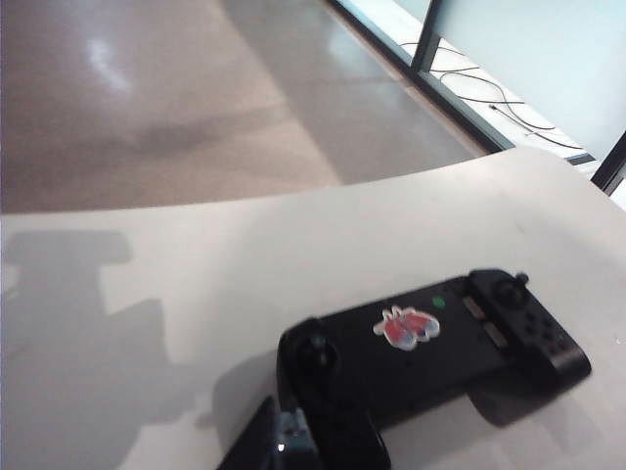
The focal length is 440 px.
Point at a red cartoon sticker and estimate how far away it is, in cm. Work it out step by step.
Pixel: (407, 327)
Edge pixels: (382, 315), (429, 339)
Size in pixels = sqrt((429 - 382)**2 + (339 - 315)**2) = 53 px
Actual size ~ 3.7 cm
Depth = focal length * actual size / size in pixels = 440 * 3.7 / 53 = 30.7 cm
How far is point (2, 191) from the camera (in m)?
1.299
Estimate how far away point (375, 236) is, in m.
0.426
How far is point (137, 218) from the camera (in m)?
0.391
